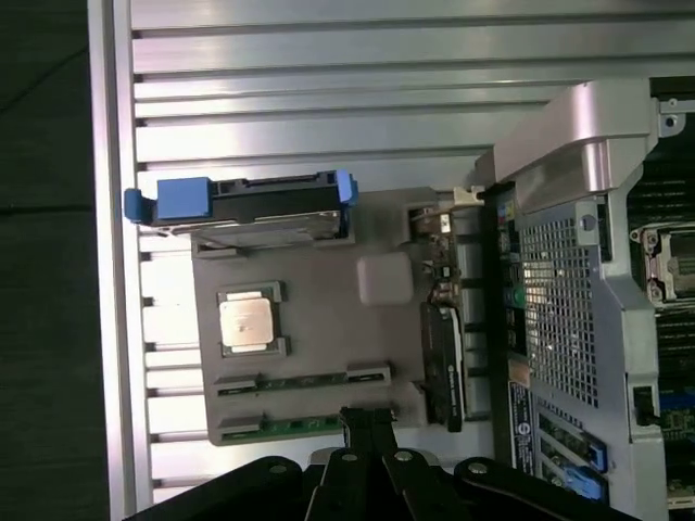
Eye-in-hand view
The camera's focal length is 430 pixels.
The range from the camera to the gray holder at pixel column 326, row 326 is 37.0 cm.
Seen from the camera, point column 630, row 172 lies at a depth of 22.1 cm.
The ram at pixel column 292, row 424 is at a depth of 36.1 cm.
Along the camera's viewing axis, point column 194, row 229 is 23.6 cm out.
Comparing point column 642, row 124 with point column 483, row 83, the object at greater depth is point column 483, row 83.
